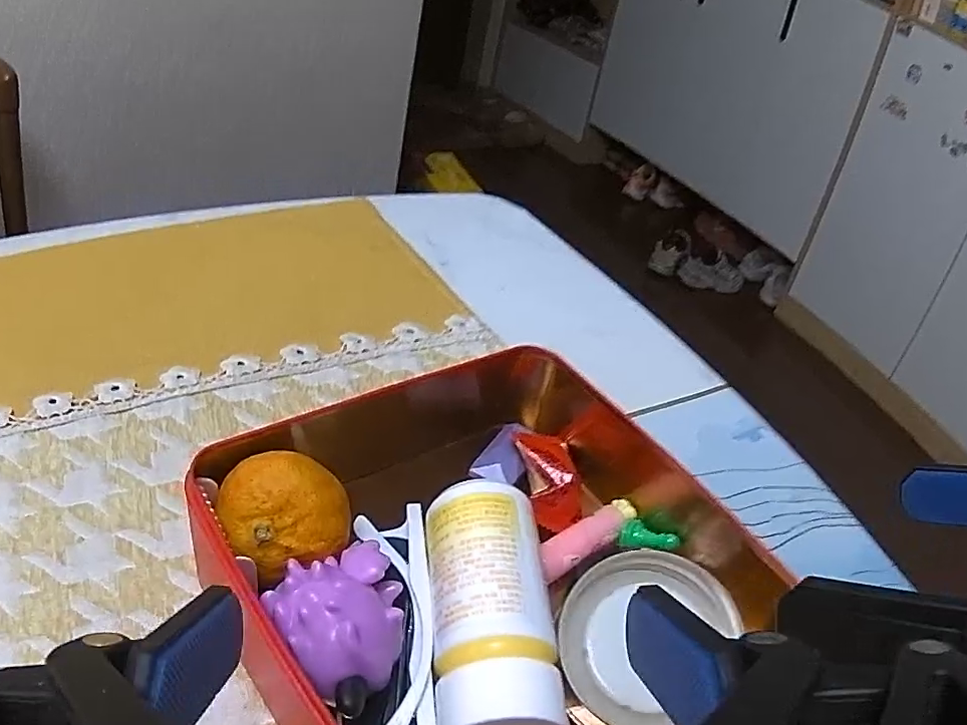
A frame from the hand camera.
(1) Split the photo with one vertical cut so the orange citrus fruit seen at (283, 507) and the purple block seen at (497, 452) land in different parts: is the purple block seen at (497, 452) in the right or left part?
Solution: right
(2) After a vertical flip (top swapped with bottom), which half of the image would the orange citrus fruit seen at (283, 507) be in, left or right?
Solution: left
